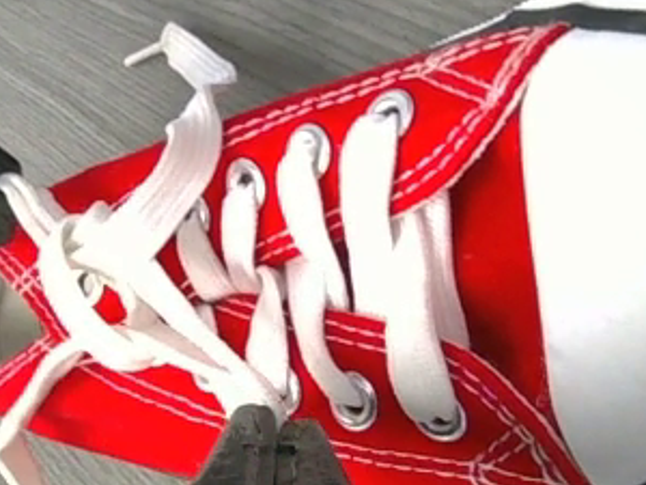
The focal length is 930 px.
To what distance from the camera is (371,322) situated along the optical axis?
0.486 ft

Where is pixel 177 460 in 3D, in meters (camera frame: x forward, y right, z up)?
(0.182, -0.029, -0.043)

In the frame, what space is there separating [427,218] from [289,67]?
95mm

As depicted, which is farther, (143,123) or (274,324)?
(143,123)

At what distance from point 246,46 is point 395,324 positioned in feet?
0.381

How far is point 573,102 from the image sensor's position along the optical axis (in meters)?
0.126

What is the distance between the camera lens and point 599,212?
0.402 ft

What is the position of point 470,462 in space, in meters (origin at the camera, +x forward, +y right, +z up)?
(0.141, 0.022, -0.034)

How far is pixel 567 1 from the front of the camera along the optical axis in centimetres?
13.9

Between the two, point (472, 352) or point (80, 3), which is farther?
point (80, 3)

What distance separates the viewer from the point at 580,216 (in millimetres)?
124

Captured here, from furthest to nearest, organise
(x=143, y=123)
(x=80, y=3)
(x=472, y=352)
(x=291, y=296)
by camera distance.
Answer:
(x=80, y=3)
(x=143, y=123)
(x=291, y=296)
(x=472, y=352)

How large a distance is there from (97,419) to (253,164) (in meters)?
0.066

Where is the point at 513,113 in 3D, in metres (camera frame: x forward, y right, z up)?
(0.133, 0.026, 0.018)

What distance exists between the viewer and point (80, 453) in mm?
290

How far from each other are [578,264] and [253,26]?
0.136m

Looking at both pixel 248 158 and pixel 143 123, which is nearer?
pixel 248 158

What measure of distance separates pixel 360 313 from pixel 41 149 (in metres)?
0.190

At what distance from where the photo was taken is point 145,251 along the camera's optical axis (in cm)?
16.6

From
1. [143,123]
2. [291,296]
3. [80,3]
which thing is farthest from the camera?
[80,3]

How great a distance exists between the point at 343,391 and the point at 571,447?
3.8 centimetres

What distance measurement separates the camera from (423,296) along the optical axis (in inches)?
5.58

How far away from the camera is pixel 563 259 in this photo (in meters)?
0.127
